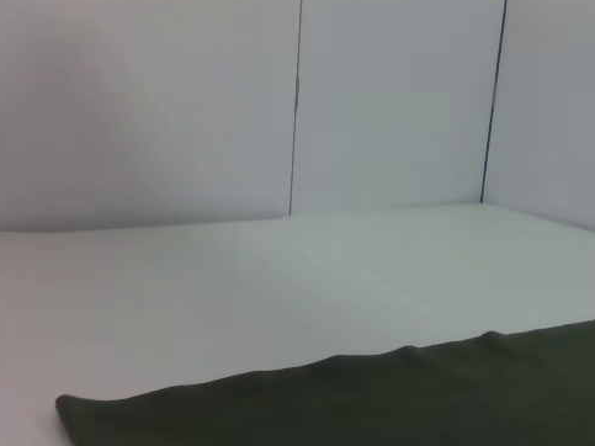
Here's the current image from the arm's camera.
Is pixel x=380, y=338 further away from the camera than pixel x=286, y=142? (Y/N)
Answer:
N
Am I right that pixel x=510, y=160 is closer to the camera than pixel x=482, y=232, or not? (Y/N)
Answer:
N
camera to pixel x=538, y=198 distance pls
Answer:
118.9 cm
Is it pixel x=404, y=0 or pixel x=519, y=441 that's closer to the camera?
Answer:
pixel x=519, y=441
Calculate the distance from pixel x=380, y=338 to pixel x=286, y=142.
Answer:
47.9 cm
